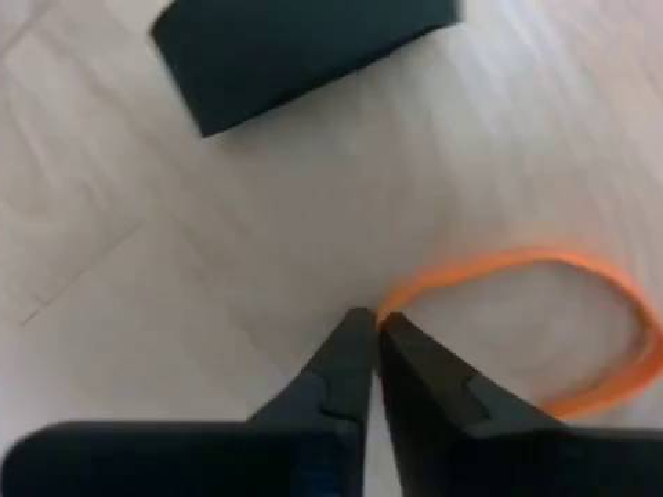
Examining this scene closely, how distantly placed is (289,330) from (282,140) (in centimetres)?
4.4

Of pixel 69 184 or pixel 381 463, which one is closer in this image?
pixel 69 184

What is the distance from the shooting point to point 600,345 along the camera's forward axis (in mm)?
103

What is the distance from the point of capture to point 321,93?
0.293 feet

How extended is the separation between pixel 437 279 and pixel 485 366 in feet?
0.085

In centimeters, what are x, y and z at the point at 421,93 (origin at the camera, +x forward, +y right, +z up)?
(8.8, 1.8, 3.0)

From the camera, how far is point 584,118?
0.288 ft

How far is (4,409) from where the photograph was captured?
11.8 cm

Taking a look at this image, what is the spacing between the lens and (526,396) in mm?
108

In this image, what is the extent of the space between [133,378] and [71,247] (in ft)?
0.118

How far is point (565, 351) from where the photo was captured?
103 millimetres

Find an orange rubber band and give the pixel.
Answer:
(542, 332)

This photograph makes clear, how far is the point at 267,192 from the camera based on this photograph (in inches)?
3.77

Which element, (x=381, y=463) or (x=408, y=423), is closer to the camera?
(x=408, y=423)

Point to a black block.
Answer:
[300, 49]

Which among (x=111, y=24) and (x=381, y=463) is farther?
(x=381, y=463)

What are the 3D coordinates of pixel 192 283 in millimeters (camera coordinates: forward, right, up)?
(104, -32, -8)

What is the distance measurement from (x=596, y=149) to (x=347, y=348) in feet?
0.209

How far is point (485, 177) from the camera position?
92 millimetres
